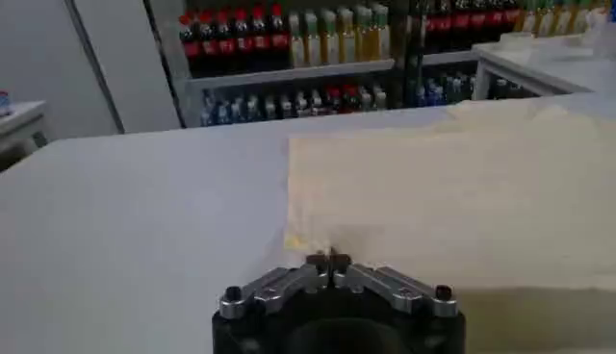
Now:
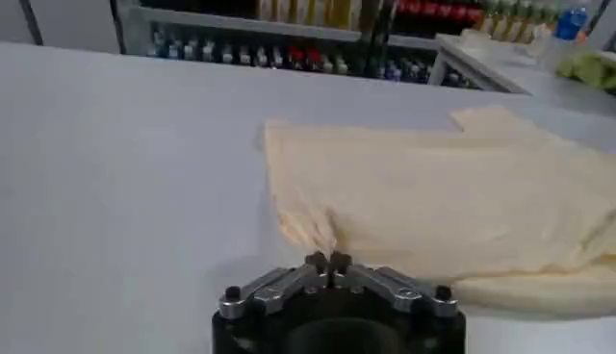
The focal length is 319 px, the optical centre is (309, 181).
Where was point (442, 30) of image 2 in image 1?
[480, 39]
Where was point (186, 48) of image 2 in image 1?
[233, 106]
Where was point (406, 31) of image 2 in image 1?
[440, 48]
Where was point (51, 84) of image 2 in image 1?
[122, 165]
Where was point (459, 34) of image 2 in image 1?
[498, 39]
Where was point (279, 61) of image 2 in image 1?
[318, 101]
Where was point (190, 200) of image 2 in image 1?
[236, 258]
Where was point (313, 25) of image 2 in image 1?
[345, 62]
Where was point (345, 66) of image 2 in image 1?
[383, 94]
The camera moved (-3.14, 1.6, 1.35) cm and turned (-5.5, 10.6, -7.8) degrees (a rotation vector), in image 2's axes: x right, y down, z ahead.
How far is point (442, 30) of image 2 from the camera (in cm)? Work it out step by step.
In image 1: (480, 39)
Lens distortion: small
Corrected for the turn = (480, 39) rotated by (5.5, -10.6, 7.8) degrees = (434, 35)
Parallax in x = 434 - 442 = -8 px, too small to triangulate
Depth: about 142.7 cm
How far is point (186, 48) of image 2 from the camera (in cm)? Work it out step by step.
In image 1: (233, 106)
Lens distortion: small
Corrected for the turn = (233, 106) rotated by (5.5, -10.6, 7.8) degrees = (178, 52)
Parallax in x = 178 - 186 = -8 px, too small to triangulate
Depth: about 128.3 cm
